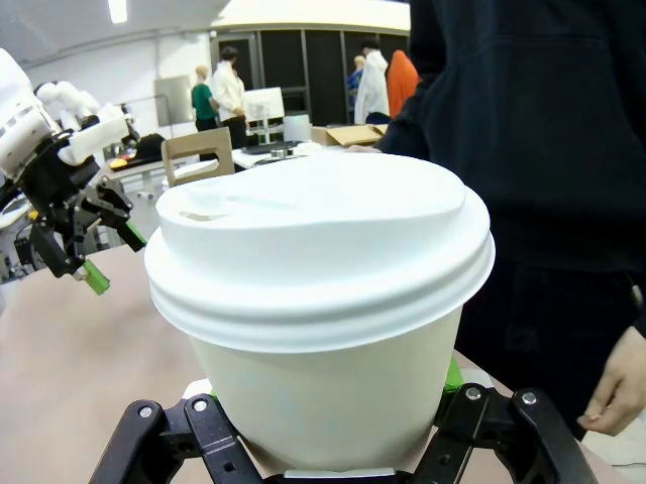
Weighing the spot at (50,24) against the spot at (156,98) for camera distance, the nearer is the spot at (50,24).
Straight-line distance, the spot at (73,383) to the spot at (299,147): 1.54 m.
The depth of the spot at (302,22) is 5.39 m.
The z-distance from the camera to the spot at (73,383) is 0.34 m.
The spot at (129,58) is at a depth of 4.79 m.
